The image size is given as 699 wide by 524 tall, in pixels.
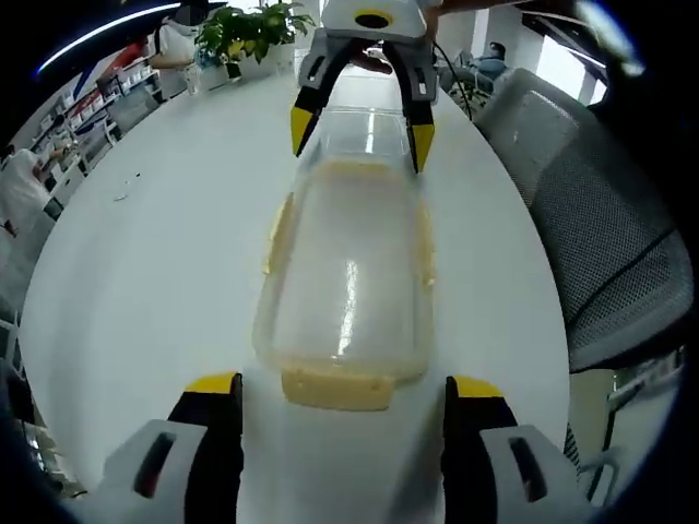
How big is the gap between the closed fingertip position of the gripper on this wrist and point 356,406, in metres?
0.029

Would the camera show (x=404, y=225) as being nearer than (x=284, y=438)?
No

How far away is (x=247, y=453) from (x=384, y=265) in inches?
6.34

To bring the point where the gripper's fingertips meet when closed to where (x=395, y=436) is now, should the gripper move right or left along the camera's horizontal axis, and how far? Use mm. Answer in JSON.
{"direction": "right", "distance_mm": 32}

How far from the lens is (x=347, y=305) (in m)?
0.150

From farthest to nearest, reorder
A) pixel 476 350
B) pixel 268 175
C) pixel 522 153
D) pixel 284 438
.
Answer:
pixel 522 153
pixel 268 175
pixel 476 350
pixel 284 438

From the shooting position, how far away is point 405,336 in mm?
140

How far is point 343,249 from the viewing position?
0.565ft

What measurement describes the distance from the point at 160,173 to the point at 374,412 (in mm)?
416

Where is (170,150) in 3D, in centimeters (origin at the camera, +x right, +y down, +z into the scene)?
(-32.5, -22.4, 29.4)

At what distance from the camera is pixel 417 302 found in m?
0.151

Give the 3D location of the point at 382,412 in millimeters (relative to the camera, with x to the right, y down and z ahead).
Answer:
(22, 83, 117)

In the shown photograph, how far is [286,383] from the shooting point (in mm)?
115

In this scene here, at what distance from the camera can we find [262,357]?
5.24 inches

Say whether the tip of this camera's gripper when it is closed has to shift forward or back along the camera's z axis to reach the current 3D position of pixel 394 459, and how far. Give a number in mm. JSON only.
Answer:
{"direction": "back", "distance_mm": 23}

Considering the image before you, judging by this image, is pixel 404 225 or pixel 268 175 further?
pixel 268 175

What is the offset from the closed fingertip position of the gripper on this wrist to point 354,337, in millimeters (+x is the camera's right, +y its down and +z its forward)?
(8, -9, 15)

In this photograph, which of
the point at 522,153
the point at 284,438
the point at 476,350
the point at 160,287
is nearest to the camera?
the point at 284,438

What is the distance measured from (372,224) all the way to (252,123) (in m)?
0.292

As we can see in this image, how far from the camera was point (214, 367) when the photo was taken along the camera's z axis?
0.421 feet

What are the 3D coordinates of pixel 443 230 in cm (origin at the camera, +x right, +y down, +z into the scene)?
(8.4, -3.4, 18.3)

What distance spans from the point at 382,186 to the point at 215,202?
0.556 feet

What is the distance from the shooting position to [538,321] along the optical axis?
14.0cm

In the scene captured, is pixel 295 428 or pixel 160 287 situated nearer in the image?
pixel 295 428

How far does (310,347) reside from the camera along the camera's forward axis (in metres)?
0.137

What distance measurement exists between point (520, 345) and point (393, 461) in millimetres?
123

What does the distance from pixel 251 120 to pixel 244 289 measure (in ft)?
1.056
